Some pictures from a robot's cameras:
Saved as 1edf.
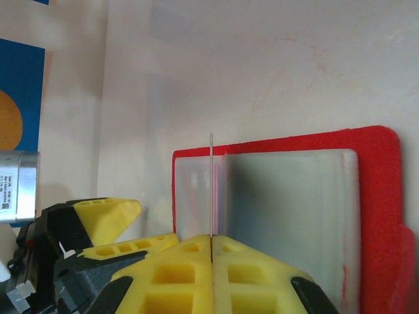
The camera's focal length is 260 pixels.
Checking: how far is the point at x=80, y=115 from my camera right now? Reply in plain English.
The picture puts the point at x=80, y=115 at a depth of 0.634 m.

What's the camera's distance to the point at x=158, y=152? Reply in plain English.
From where the picture was taken, the point at x=158, y=152 is about 0.255 m away.

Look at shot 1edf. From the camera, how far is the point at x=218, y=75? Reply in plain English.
The point at x=218, y=75 sits 0.167 m from the camera.

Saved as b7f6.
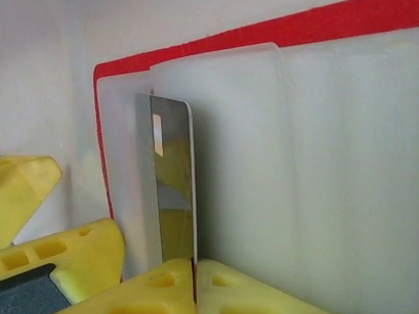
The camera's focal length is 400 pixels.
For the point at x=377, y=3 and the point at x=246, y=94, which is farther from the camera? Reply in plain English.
Depth comparison of the point at x=377, y=3 and the point at x=246, y=94: the farther is the point at x=246, y=94.

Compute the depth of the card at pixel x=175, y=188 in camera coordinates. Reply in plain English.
Seen from the camera, the card at pixel x=175, y=188 lies at a depth of 0.107 m.

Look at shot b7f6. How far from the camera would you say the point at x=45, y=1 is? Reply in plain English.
The range from the camera to the point at x=45, y=1 is 0.245 m.

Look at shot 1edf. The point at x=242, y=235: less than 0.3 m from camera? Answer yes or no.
Yes.

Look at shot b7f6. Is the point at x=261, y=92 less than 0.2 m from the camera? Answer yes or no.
Yes.

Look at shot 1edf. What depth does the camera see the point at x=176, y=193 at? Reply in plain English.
Looking through the camera, the point at x=176, y=193 is about 0.190 m away.

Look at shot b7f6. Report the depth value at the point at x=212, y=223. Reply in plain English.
Measured from the camera, the point at x=212, y=223 is 0.104 m away.

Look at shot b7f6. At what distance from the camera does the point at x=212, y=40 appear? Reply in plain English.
The estimated depth of the point at x=212, y=40 from the camera is 0.102 m.

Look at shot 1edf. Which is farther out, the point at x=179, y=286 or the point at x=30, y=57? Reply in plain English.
Of the pair the point at x=179, y=286 and the point at x=30, y=57, the one farther out is the point at x=30, y=57.

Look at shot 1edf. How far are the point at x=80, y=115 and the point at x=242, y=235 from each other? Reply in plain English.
The point at x=80, y=115 and the point at x=242, y=235 sit about 0.624 m from each other.

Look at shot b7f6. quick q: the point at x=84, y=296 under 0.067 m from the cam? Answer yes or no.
No.

